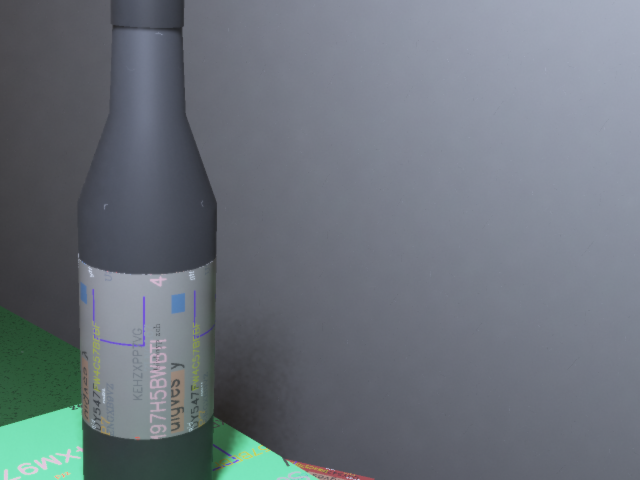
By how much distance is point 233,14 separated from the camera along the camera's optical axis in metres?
0.740

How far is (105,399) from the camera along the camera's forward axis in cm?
43.3

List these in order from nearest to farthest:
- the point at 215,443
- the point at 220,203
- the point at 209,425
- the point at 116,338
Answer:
the point at 116,338 → the point at 209,425 → the point at 215,443 → the point at 220,203

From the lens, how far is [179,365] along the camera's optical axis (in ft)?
1.414

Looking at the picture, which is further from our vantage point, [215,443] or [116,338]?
[215,443]

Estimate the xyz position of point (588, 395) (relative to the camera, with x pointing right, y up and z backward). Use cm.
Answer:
(15.4, -8.9, -57.6)

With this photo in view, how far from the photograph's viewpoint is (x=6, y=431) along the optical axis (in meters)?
0.521

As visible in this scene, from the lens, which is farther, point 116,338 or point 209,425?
point 209,425

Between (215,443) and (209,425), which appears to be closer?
(209,425)

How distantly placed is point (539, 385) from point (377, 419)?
143 mm

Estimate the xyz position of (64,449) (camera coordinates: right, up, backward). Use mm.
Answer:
(-129, -105, -505)

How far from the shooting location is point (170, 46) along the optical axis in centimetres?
40.8

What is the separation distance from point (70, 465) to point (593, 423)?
0.292m

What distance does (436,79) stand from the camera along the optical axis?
0.616 m

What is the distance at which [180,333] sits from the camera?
0.427 metres

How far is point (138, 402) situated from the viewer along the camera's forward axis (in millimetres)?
430

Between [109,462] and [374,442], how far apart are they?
0.301 m

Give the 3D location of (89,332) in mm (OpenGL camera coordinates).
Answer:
(-99, -40, -431)

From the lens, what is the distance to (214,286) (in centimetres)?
44.3

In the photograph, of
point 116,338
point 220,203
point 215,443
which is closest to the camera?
point 116,338

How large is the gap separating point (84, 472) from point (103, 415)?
4.0 cm

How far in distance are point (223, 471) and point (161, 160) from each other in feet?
0.549

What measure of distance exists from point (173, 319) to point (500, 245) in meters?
0.249
